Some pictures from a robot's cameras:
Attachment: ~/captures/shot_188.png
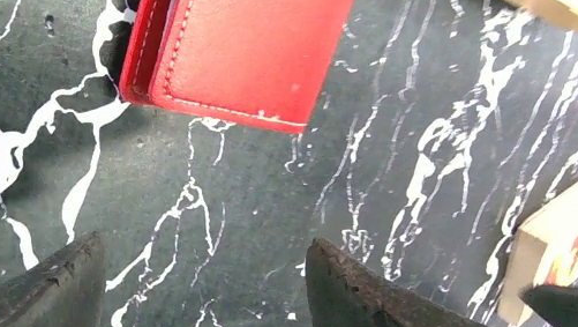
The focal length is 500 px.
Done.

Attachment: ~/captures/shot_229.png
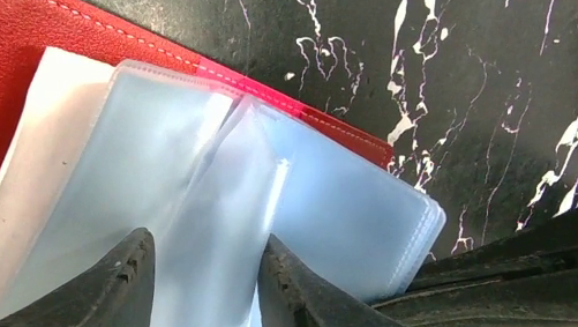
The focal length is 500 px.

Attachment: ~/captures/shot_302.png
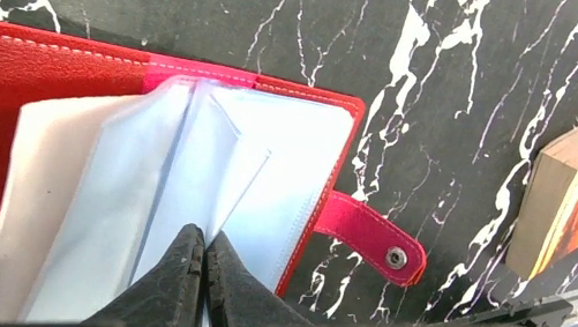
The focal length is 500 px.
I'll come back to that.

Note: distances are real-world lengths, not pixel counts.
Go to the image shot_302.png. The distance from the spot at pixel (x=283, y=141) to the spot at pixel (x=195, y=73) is 4.2 centimetres.
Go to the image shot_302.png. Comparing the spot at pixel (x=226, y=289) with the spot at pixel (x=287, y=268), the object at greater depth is the spot at pixel (x=287, y=268).
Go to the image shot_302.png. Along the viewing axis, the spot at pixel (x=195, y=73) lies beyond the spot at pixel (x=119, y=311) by 7.3 centimetres.
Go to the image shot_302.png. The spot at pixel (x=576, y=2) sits 27.1 centimetres from the camera.
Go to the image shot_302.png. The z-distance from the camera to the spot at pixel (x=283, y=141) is 18.0 centimetres.
